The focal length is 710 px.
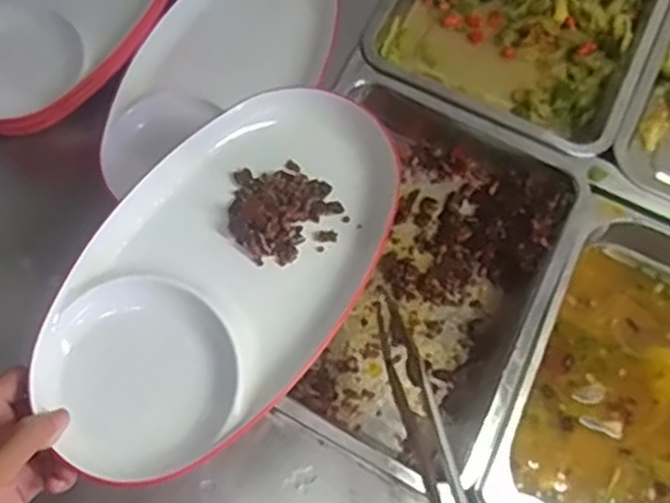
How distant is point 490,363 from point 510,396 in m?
0.04

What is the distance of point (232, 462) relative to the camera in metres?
0.60

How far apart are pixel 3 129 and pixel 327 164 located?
30.3cm

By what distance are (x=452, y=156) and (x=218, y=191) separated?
12.15 inches

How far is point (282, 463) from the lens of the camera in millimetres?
609

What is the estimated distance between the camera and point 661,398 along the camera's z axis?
73.4 centimetres

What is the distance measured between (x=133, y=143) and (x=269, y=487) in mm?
333

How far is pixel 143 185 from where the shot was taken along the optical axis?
1.706 feet

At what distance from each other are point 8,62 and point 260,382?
405mm

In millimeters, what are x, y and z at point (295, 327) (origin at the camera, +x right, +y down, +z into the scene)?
(-32, 55, 522)

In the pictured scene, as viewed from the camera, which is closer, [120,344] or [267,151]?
[120,344]

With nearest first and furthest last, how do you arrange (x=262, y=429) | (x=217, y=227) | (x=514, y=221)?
1. (x=217, y=227)
2. (x=262, y=429)
3. (x=514, y=221)

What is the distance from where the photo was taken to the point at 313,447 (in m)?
0.62

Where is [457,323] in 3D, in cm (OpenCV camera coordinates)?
(10.8, 6.8, 72.7)

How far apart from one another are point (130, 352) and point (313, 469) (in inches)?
8.24

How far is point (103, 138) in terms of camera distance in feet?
2.13

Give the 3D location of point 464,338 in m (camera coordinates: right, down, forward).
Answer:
(0.114, 0.081, 0.722)

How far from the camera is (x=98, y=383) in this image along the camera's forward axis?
1.543ft

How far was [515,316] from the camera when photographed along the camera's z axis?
70.2cm

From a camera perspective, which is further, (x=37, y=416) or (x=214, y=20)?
(x=214, y=20)

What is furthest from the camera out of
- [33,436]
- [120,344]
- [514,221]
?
[514,221]

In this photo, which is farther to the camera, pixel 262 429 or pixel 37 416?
pixel 262 429

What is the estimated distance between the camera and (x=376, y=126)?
0.58 meters
